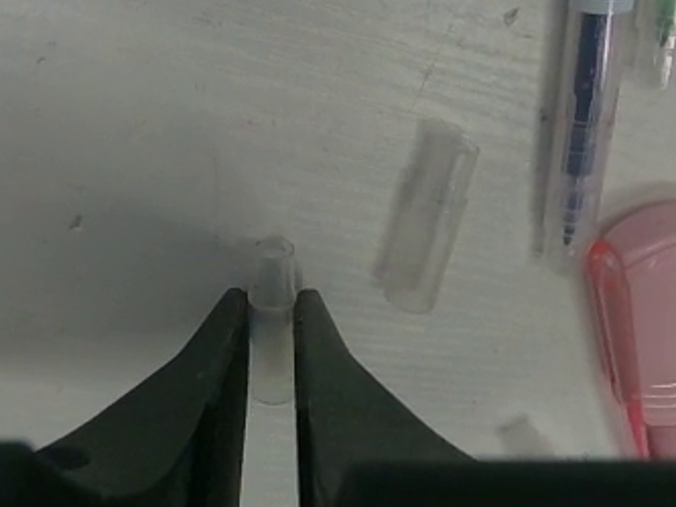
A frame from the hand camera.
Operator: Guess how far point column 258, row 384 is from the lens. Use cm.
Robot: 16.0 centimeters
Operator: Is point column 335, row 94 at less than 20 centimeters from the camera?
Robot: Yes
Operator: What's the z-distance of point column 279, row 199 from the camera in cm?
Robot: 14.1 centimeters
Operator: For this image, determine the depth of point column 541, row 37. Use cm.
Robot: 13.3 centimeters
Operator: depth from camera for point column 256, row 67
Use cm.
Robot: 12.7 centimeters
